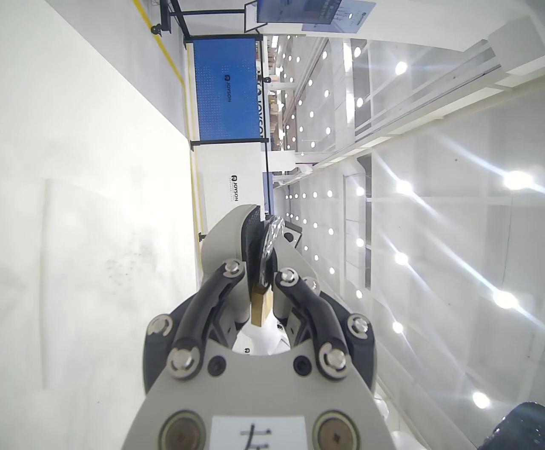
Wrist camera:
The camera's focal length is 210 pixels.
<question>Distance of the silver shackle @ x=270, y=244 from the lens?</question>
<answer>Maybe 0.11 m.</answer>
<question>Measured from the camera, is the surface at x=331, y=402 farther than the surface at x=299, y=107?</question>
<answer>no</answer>
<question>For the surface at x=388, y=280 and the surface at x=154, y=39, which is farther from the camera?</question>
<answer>It's the surface at x=388, y=280.</answer>
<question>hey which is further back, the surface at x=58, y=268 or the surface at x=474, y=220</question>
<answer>My answer is the surface at x=474, y=220.</answer>
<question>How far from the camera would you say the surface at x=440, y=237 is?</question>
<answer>About 4.90 m.</answer>
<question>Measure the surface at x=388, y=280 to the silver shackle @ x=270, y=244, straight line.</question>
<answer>It's about 7.41 m.</answer>
